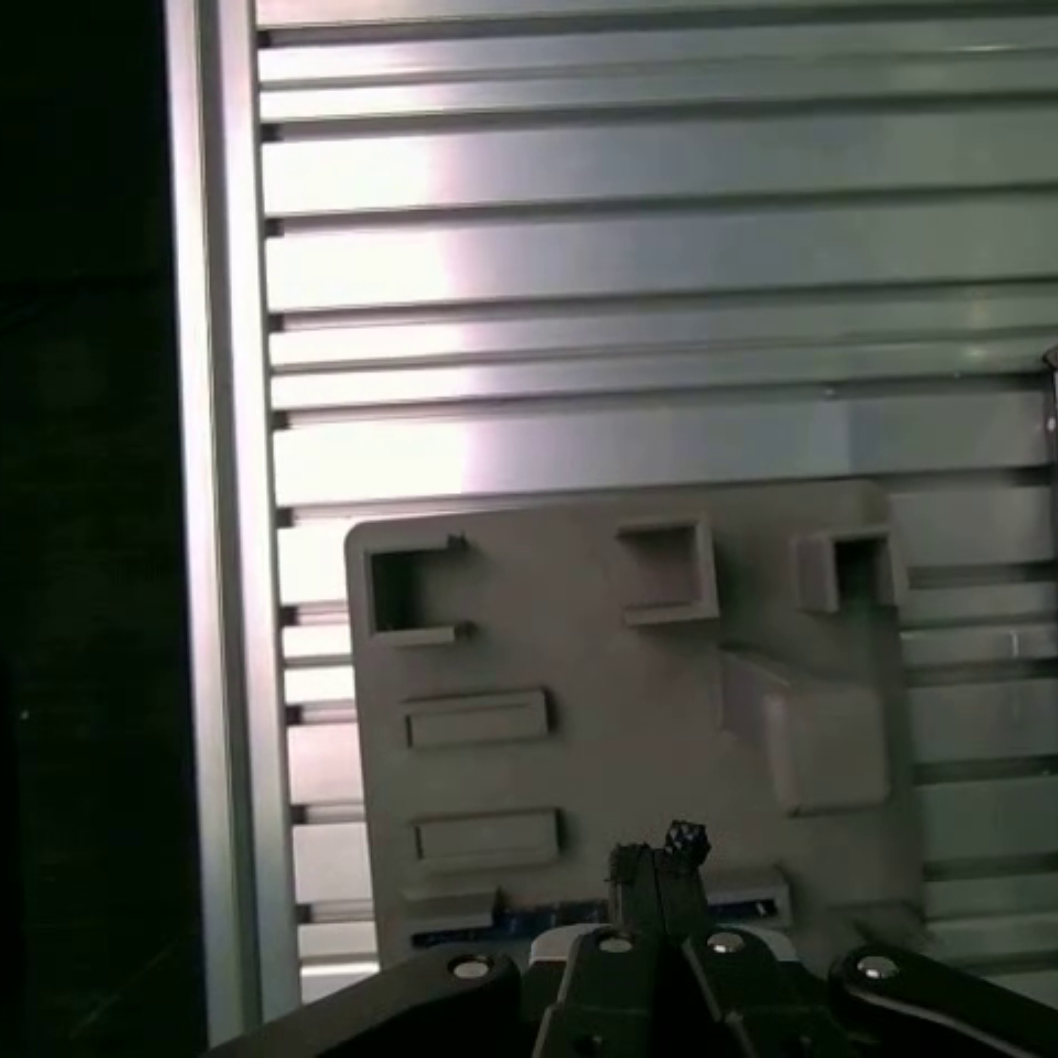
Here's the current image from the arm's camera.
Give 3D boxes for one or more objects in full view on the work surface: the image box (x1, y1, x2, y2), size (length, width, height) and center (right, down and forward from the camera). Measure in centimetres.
1. gray plastic board: [346, 481, 921, 965], [21.3, 18.1, 14.5], [3.8, 7.6, 27.5] cm

